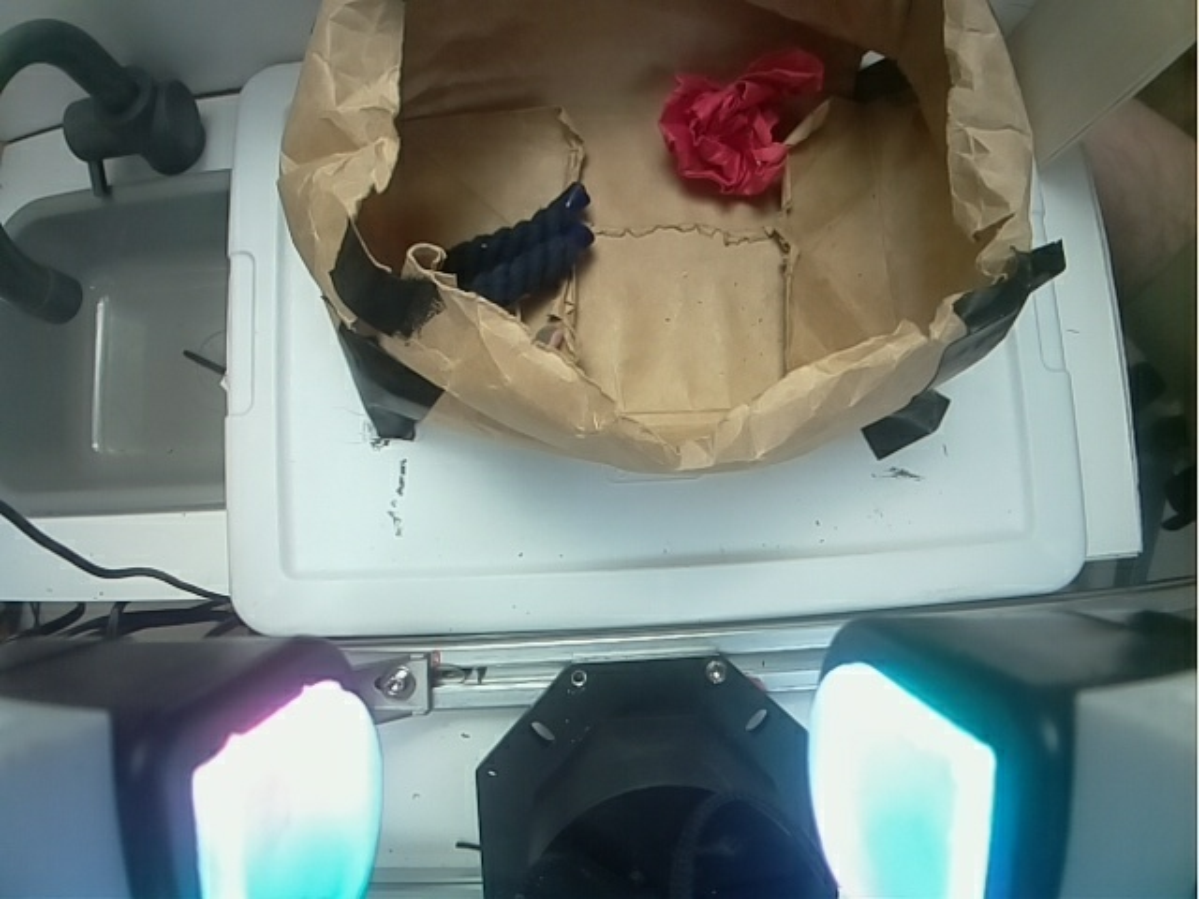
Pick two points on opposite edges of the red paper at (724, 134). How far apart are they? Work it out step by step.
Real size ≈ 5.8 cm
Edges: (704, 178), (761, 58)
Apparent size = sqrt((761 - 704)^2 + (178 - 58)^2) = 133 px
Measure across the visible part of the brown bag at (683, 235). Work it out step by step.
Real size ≈ 23.4 cm
Edges: (293, 235), (1029, 235)
Apparent size = 1029 - 293 = 736 px
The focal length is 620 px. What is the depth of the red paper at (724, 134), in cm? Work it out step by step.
Distance from the camera = focal length * real size / apparent size = 620 * 5.8 / 133 = 27.0 cm
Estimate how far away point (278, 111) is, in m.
0.310
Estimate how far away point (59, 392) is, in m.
0.366
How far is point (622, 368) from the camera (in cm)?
29.0
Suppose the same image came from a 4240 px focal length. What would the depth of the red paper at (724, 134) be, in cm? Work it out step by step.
Distance from the camera = focal length * real size / apparent size = 4240 * 5.8 / 133 = 184.9 cm
